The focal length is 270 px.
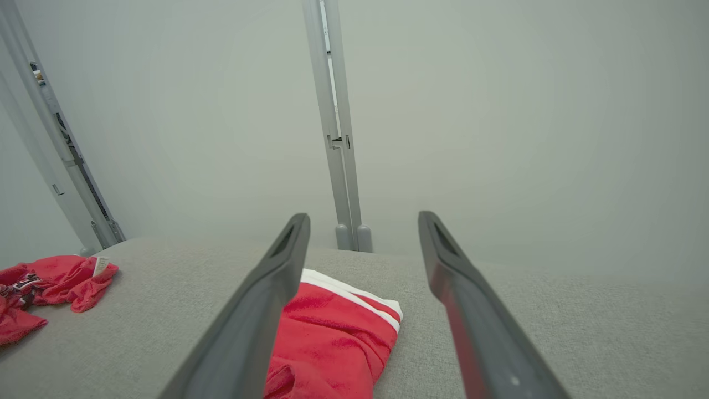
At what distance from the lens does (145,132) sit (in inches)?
35.01

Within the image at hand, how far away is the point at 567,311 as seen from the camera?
1.016 ft

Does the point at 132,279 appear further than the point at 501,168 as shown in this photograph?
No

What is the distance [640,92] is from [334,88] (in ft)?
2.03

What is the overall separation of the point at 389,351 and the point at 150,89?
0.98 meters

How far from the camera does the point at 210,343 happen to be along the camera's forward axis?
5.9 centimetres

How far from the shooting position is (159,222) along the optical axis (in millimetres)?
1058

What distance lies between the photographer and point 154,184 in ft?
3.21

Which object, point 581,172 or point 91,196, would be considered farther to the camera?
point 91,196

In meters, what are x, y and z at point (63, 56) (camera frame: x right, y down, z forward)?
(-0.976, -0.475, 0.857)

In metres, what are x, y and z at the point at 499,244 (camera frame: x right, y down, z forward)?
(0.376, 0.121, 0.707)

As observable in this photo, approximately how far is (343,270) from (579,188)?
0.56m

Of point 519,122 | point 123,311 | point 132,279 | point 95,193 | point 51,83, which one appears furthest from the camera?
point 95,193

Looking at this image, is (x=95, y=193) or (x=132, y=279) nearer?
(x=132, y=279)

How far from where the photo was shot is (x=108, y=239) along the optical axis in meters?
1.10

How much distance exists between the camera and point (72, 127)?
98.1 centimetres

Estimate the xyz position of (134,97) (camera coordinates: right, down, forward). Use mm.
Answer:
(-696, -319, 844)

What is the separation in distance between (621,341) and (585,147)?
1.443 feet

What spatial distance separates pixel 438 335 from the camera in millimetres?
295

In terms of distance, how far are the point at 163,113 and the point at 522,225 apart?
1075mm

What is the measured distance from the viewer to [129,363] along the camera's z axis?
0.30 m

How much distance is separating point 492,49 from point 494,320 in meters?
0.62

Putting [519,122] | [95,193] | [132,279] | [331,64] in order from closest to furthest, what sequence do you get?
[132,279]
[519,122]
[331,64]
[95,193]
